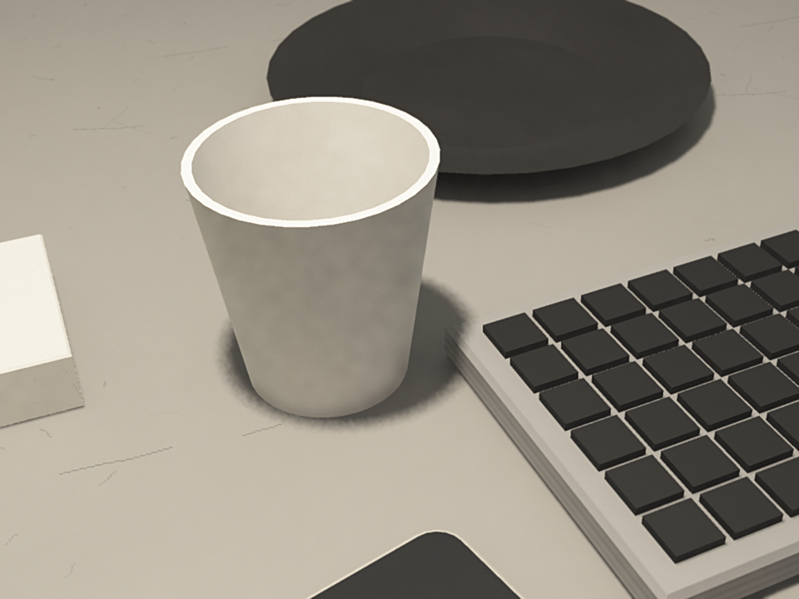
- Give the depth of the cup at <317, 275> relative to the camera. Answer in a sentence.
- The estimated depth of the cup at <317, 275> from the camera is 336 mm.
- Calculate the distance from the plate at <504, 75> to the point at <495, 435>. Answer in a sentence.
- The plate at <504, 75> and the point at <495, 435> are 251 mm apart.
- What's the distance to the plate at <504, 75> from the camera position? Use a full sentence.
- The camera's distance to the plate at <504, 75> comes out to 570 mm.
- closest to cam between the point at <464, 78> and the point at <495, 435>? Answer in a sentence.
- Between the point at <464, 78> and the point at <495, 435>, the one that comes first in depth is the point at <495, 435>.
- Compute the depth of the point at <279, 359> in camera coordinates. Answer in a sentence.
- As far as I can tell, the point at <279, 359> is 365 mm from the camera.
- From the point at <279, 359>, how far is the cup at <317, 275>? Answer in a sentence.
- A string stretched from the point at <279, 359> to the cup at <317, 275> would measure 41 mm.
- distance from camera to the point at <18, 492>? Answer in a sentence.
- As far as I can tell, the point at <18, 492> is 358 mm from the camera.
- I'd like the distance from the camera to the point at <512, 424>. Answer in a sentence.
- The range from the camera to the point at <512, 424> is 364 mm.
